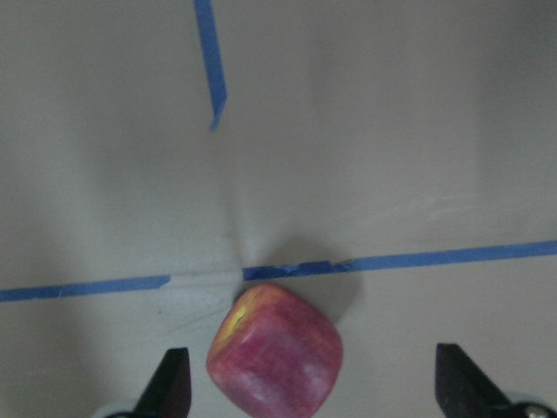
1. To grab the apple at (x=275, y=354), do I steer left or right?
left
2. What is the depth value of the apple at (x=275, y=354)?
0.22 m
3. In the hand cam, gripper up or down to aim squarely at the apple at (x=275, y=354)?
down
